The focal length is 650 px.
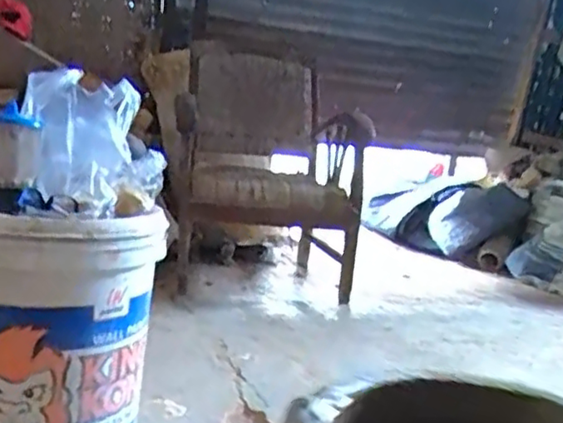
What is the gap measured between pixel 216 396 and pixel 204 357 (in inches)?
6.92

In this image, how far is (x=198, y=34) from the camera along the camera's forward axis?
2.718 metres

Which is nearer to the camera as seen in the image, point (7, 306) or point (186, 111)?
point (7, 306)

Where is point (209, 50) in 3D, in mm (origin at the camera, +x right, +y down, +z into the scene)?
(-283, -629, 2535)

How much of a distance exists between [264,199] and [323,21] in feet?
4.153

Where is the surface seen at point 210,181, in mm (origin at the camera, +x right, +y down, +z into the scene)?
(-215, -92, 1975)

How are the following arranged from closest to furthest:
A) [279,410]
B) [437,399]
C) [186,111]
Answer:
[437,399], [279,410], [186,111]

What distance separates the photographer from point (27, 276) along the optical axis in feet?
2.484

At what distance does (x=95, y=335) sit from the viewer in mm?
813

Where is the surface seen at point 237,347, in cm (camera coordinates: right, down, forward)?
(-9.9, 30.6, 146.1)

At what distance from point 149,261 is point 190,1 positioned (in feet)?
6.895

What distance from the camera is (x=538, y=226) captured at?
2.316m

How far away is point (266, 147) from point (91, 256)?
58.26 inches

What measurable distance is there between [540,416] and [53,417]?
0.693 meters

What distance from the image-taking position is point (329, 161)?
7.733 ft

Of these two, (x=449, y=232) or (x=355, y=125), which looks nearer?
(x=355, y=125)

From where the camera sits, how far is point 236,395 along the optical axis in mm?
1218

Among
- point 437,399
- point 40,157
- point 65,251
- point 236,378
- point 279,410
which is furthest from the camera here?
point 236,378

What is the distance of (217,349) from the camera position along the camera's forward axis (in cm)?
147.2

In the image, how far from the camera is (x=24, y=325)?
775mm

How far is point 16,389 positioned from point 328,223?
1.189 meters

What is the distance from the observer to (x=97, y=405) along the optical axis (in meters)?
0.836

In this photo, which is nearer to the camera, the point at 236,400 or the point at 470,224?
the point at 236,400
